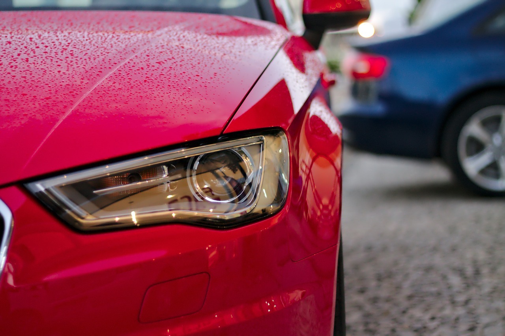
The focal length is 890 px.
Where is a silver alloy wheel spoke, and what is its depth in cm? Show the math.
Pixel: (479, 162)
Endpoints: (466, 171), (492, 152)
Size in pixels = √((492 - 466)² + (171 - 152)²) = 32 px
Physical size ≈ 15.6 cm
Depth = focal length · physical size / size in pixels = 890 · 15.6 / 32 = 433.9 cm
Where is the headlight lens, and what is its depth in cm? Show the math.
Pixel: (176, 187)
Endpoints: (38, 198), (288, 171)
Size in pixels = √((288 - 38)² + (198 - 171)²) = 251 px
Physical size ≈ 46.7 cm
Depth = focal length · physical size / size in pixels = 890 · 46.7 / 251 = 165.6 cm
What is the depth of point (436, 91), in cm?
427.6
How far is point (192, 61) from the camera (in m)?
1.899
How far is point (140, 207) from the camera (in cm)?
162.1
